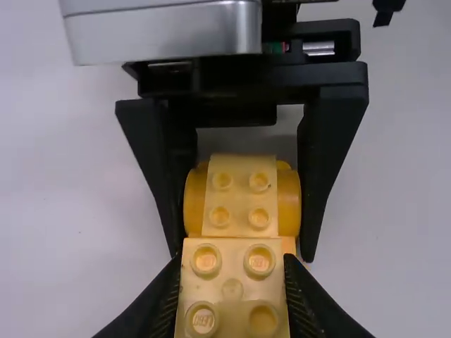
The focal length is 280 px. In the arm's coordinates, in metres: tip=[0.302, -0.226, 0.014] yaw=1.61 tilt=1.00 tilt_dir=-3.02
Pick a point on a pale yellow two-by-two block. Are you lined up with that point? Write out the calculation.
Pale yellow two-by-two block: at (232, 290)
Going straight down, the gripper lands at: (233, 271)
Error right in the image: about 0.001 m
Error up in the image: about -0.007 m
Image right, in the arm's axes = (cos(yaw), sin(yaw)) = (cos(1.61), sin(1.61)) = (-0.039, 0.999)
Image up, in the arm's axes = (-sin(yaw), cos(yaw)) = (-0.999, -0.039)
Move = error right * image right + error up * image up = 0.001 * (-0.039, 0.999) + (-0.007) * (-0.999, -0.039) = (0.007, 0.001) m
Goal = tip + move = (0.302, -0.226) + (0.007, 0.001) = (0.309, -0.225) m
Distance to move = sqrt(0.007^2 + 0.001^2) = 0.007 m
Lined up (within 0.02 m)? 0.007 < 0.02, so yes
